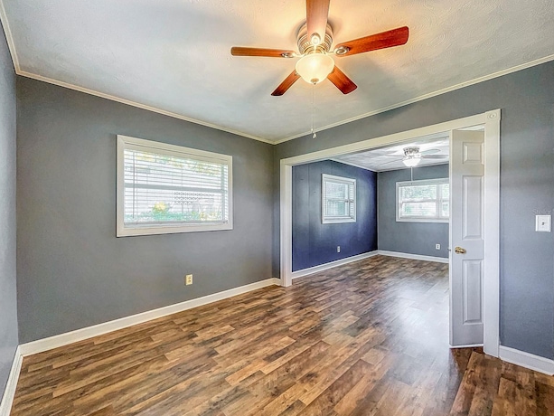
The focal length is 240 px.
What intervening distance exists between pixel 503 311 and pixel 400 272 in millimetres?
3041

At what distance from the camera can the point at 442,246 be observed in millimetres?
6013

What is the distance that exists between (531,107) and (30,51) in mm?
4061

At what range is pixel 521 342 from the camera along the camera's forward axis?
80.3 inches

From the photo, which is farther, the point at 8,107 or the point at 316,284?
the point at 316,284

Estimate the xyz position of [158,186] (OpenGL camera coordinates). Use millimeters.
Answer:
(-1471, 260, -3011)

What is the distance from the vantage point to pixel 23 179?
2.18 meters

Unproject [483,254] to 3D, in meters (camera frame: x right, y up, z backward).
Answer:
(1.98, -0.45, -2.31)

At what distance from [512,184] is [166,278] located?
3.72 m

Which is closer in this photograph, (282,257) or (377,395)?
(377,395)

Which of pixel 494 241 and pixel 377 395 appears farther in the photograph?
pixel 494 241

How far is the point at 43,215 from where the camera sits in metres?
2.27

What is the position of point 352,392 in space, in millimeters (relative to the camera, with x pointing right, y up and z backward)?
(539, -1329, -1714)

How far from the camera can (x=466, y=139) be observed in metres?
2.38

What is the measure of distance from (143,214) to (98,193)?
0.50 metres

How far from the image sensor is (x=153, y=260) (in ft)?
9.61

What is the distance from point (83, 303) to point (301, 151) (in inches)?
133

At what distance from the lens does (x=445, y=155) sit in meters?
5.10

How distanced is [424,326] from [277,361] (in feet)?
5.85

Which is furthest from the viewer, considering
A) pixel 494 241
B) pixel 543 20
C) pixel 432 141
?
pixel 432 141

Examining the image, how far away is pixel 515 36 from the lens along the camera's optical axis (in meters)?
1.73

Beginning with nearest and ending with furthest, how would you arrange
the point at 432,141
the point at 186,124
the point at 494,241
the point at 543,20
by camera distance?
1. the point at 543,20
2. the point at 494,241
3. the point at 186,124
4. the point at 432,141

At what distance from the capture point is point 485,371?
6.41 feet
